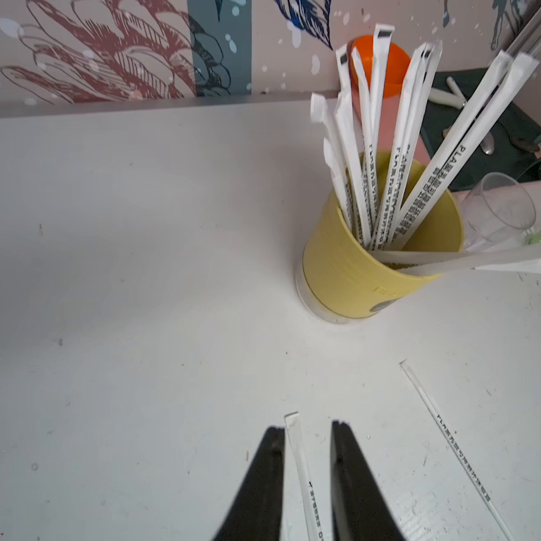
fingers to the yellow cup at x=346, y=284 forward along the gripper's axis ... 16.4 centimeters.
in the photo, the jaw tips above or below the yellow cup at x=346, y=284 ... Below.
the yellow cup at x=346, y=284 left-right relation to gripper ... Right.
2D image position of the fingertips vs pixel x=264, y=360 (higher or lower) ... Lower.
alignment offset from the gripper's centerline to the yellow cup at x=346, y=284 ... Right: 3.2 centimeters and down: 4.5 centimeters.
